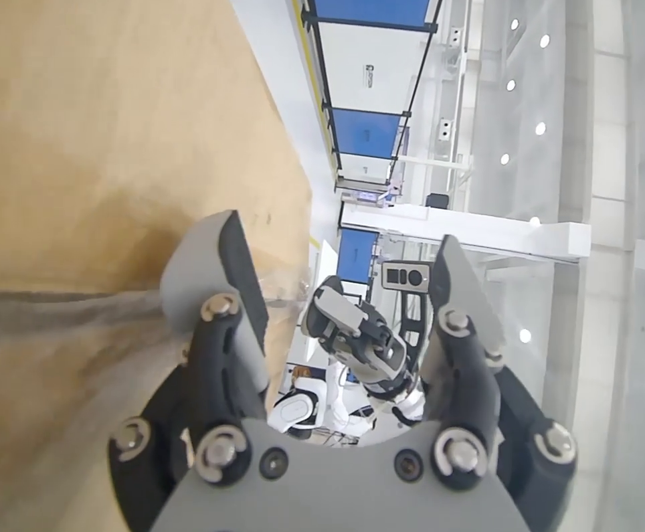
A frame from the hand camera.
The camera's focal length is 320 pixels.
- What is the depth value of the point at (502, 166)? Tell me briefly.
- The camera is 5.71 metres from the point at (502, 166).
- What's the camera's distance to the point at (496, 188)? Tell me briefly.
- It's roughly 5.75 metres from the lens.
- How far off is the point at (357, 158) from whoever took this picture? Tell me briefly.
- It's about 4.76 metres away.
- Please report the distance between the lens and the closed cardboard box near (71, 87). Tell me briefly.
- About 0.07 metres from the camera.
- Distance of the point at (593, 385) from the lens? Tell me briefly.
- The depth is 4.13 metres.
